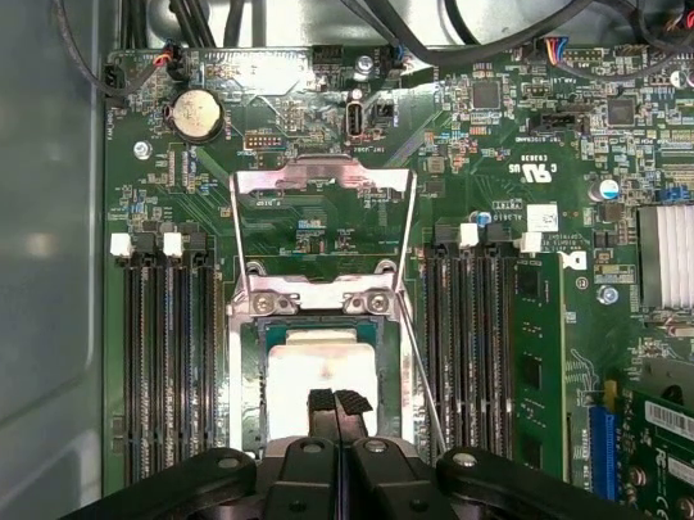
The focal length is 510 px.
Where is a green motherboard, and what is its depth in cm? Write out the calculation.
Position in the image: (462, 185)
Edges: (104, 279), (640, 279)
Span in the image = 640 − 104 = 536 px
True span ≈ 22.5 cm
Depth = focal length × true span ÷ span in the image = 510 × 22.5 ÷ 536 = 21.4 cm
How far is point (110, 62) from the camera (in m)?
0.216
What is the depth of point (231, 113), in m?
0.217
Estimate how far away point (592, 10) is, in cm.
23.2
